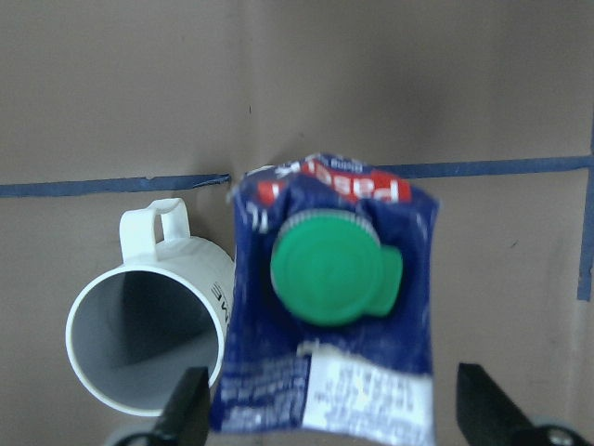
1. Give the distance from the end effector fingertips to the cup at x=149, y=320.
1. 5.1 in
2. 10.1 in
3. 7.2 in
3
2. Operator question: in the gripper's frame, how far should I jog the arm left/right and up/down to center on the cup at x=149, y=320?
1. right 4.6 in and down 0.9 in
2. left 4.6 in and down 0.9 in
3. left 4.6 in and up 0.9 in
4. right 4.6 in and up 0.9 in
2
